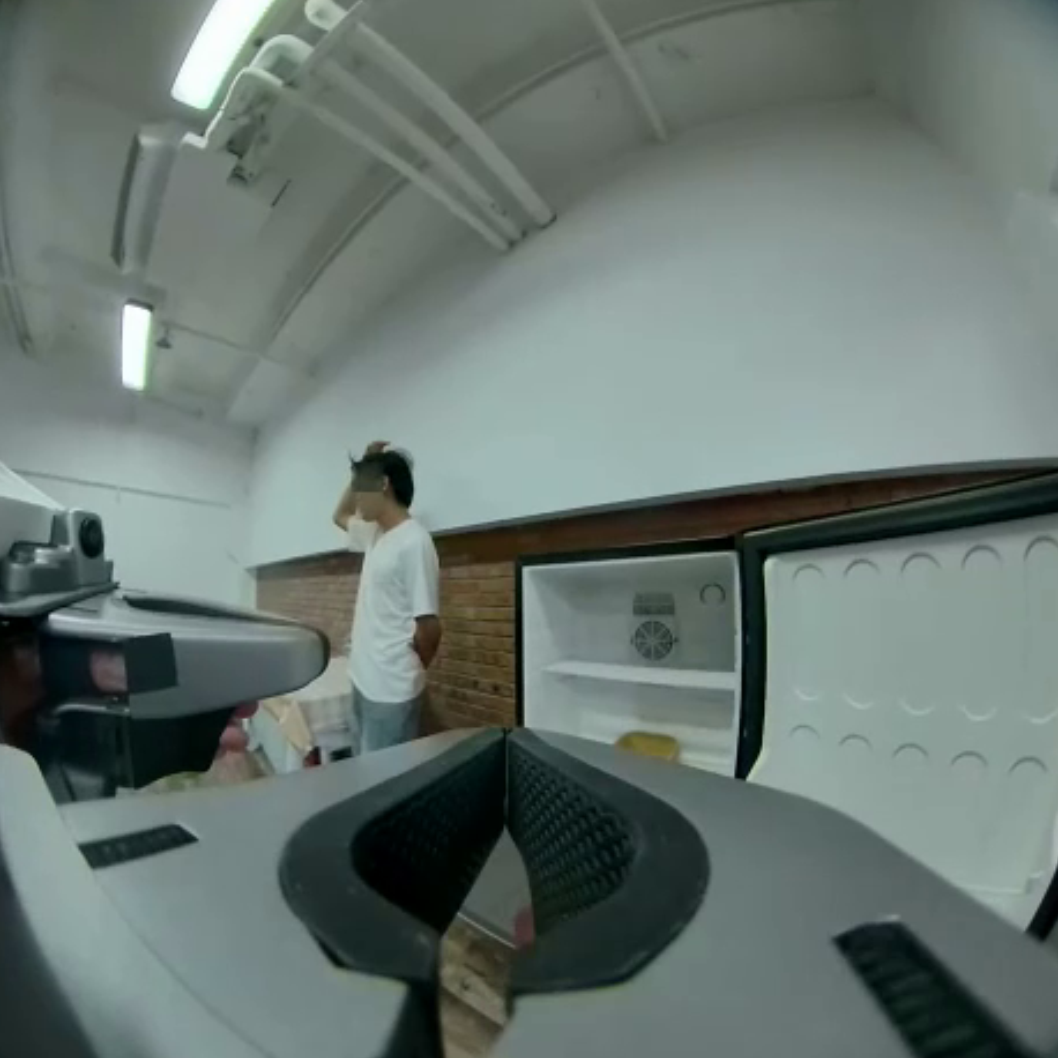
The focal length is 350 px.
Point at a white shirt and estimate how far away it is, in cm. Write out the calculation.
Location: (400, 567)
Edges: (393, 527), (393, 701)
Size in the image = 701 - 527 = 174 px
Physical size ≈ 61.5 cm
Depth = focal length × physical size / size in the image = 350 × 61.5 / 174 = 123.7 cm
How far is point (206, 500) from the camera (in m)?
2.84
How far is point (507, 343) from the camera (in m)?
1.30
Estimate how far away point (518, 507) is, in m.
1.22
